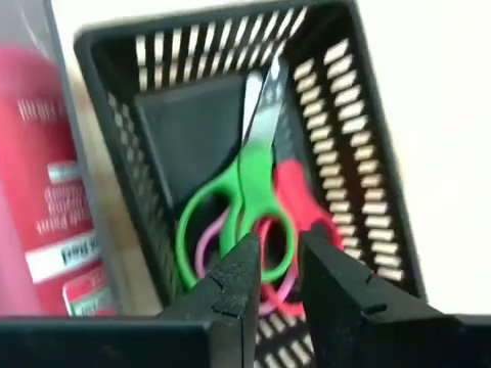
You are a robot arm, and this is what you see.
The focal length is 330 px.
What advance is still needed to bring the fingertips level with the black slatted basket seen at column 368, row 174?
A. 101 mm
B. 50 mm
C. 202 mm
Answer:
B. 50 mm
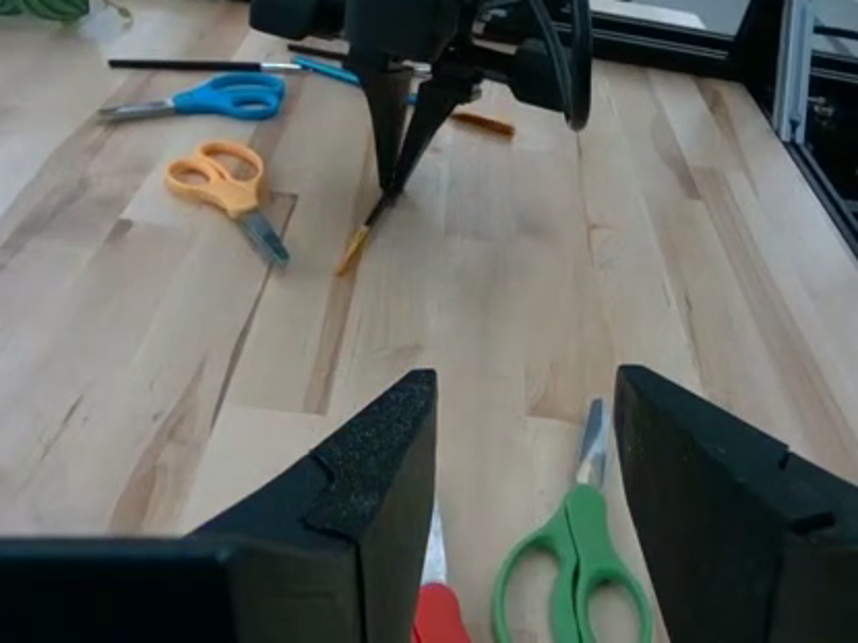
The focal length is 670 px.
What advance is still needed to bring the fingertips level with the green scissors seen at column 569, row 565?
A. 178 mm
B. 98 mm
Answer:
B. 98 mm
